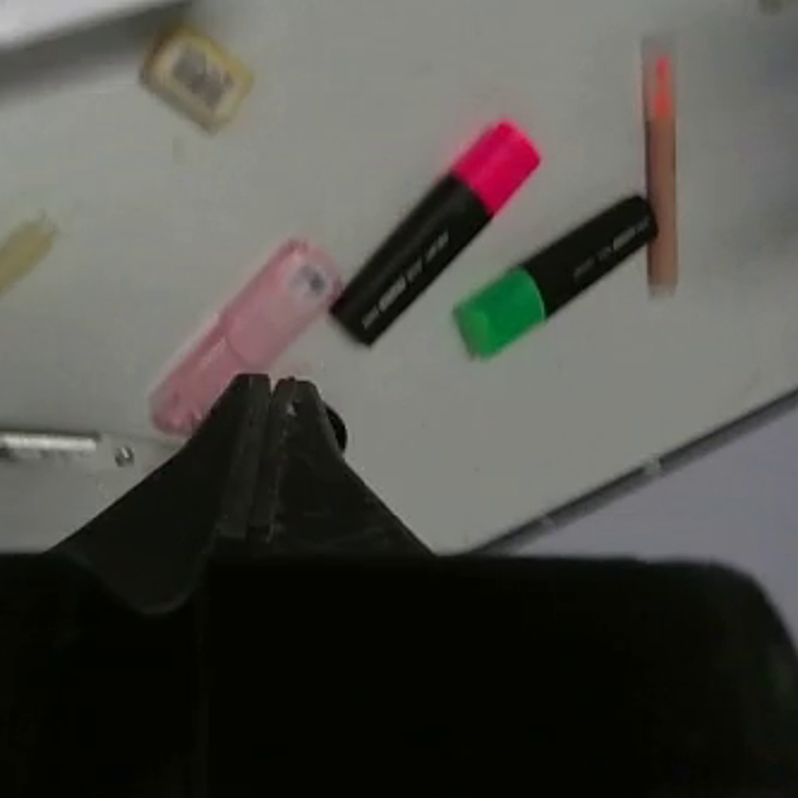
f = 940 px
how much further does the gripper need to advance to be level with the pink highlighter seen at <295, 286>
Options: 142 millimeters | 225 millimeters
142 millimeters
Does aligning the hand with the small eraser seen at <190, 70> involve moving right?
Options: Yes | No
No
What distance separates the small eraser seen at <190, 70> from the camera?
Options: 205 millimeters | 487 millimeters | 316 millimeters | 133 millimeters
316 millimeters
